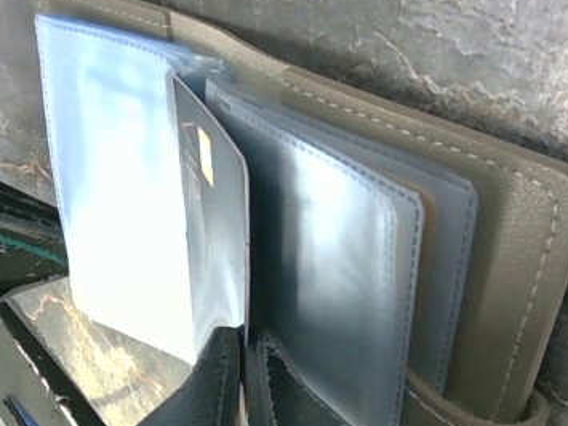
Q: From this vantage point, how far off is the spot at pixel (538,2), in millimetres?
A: I'd say 97 mm.
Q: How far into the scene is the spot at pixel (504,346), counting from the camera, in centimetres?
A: 11.5 cm.
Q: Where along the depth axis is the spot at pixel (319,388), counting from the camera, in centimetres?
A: The camera is 14.3 cm from the spot at pixel (319,388).
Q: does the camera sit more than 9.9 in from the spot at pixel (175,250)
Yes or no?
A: No
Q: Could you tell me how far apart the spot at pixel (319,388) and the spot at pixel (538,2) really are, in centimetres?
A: Approximately 8.4 cm.
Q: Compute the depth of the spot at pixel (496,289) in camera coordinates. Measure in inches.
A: Roughly 4.5 in.
